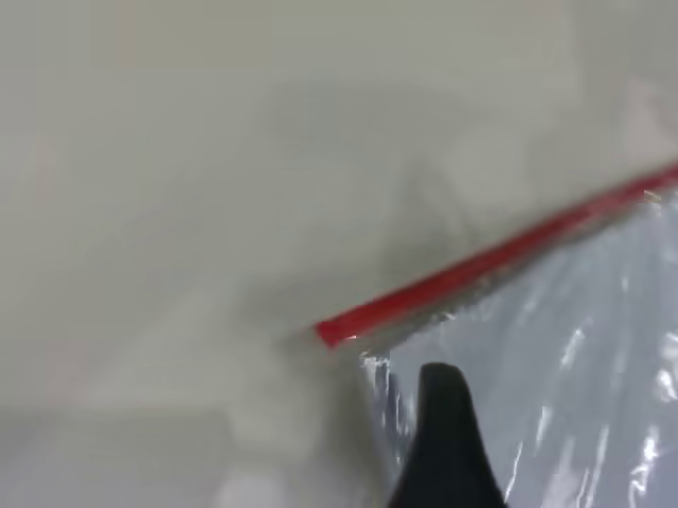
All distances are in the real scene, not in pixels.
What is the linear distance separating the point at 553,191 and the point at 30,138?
0.25 metres

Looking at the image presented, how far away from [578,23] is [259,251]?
0.25 m

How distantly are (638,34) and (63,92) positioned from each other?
0.33 m

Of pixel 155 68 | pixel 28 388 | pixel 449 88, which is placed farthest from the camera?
pixel 449 88

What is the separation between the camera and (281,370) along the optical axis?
26.4 centimetres

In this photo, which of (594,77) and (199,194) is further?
(594,77)

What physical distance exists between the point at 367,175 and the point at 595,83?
0.16 m

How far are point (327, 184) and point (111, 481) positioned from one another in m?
0.15

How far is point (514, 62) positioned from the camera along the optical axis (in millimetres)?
360

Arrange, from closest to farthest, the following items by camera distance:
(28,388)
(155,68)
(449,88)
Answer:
(28,388), (155,68), (449,88)

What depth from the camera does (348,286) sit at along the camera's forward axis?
0.28 metres

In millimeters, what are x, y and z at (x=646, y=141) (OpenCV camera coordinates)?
(172, -69, 375)

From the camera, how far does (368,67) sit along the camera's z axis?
321 millimetres

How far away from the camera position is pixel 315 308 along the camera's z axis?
10.81 inches

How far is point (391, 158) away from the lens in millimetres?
313

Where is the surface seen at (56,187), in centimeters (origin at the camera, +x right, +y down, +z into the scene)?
(-11.2, -2.9, 25.3)

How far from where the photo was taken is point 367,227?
0.30 metres

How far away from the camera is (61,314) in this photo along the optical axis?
241mm

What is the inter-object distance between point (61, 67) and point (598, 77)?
0.934 feet

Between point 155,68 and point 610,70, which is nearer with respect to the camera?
point 155,68

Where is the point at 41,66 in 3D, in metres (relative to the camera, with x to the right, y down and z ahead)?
(-0.122, -0.079, 0.263)

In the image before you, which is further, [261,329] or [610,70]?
[610,70]

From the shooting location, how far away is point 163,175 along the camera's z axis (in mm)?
268
